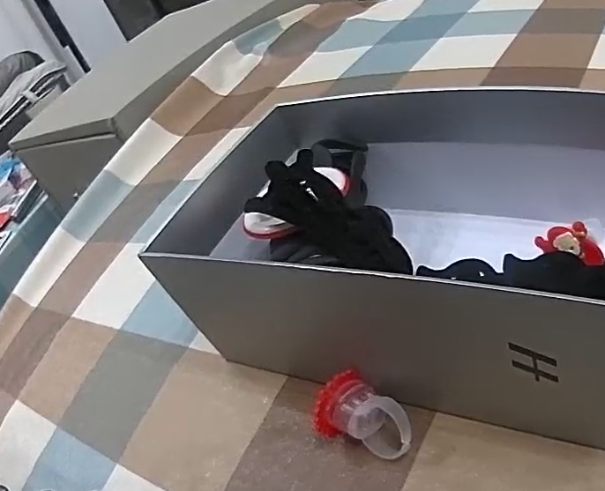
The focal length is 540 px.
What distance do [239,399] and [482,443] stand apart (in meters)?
0.099

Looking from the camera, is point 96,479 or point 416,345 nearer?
point 416,345

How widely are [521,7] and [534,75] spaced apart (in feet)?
0.501

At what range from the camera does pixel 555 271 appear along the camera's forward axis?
14.8 centimetres

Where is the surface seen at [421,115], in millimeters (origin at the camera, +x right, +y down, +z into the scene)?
(43, -52, 205)

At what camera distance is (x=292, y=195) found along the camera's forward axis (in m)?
0.177

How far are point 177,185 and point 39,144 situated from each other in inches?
15.17

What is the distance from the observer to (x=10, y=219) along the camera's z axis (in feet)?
2.931

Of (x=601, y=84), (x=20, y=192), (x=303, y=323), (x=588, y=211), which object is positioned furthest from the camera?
(x=20, y=192)

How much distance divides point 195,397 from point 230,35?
1.395ft

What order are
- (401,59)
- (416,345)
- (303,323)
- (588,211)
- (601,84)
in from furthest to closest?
1. (401,59)
2. (601,84)
3. (588,211)
4. (303,323)
5. (416,345)

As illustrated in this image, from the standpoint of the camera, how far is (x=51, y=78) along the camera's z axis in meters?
1.613

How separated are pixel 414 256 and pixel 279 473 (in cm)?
10.2

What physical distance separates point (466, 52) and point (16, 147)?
0.661 metres

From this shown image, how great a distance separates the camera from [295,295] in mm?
156

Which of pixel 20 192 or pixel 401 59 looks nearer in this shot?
pixel 401 59

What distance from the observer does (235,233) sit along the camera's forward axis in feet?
0.748

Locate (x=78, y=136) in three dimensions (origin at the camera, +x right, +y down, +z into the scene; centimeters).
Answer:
(-24.1, -12.6, 54.2)

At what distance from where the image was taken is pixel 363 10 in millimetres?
543

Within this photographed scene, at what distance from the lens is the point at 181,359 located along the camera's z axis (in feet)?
0.800

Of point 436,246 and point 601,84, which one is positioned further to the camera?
point 601,84

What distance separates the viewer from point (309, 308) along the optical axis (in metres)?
0.157

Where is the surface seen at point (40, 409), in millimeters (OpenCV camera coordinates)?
(-153, 81, 274)
